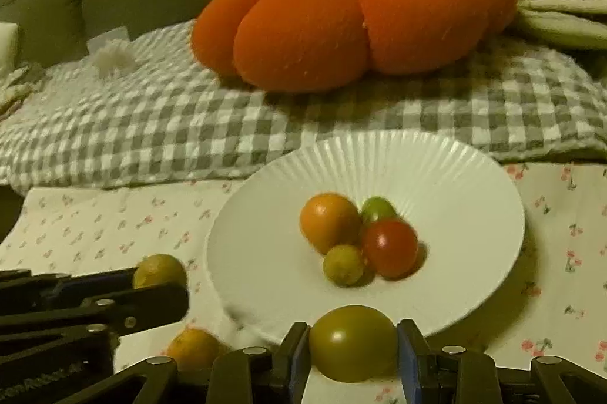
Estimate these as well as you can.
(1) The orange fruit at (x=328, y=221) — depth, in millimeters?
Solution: About 291 millimeters.
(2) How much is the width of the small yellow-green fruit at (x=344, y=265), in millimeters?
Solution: About 28 millimeters.
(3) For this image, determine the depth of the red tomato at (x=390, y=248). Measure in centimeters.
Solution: About 27.3 centimeters.
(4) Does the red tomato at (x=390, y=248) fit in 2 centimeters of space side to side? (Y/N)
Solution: N.
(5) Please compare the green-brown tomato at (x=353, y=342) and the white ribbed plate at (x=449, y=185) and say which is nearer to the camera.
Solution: The green-brown tomato.
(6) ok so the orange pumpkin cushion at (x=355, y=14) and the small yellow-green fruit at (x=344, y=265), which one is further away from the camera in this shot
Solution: The orange pumpkin cushion.
